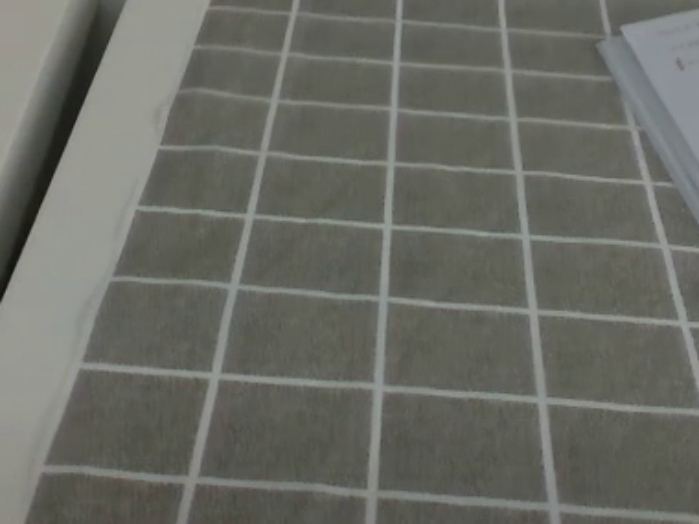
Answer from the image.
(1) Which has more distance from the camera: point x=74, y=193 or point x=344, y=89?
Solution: point x=344, y=89
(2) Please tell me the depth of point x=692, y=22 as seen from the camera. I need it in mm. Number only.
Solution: 498
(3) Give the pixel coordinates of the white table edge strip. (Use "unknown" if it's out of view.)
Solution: x=26, y=361
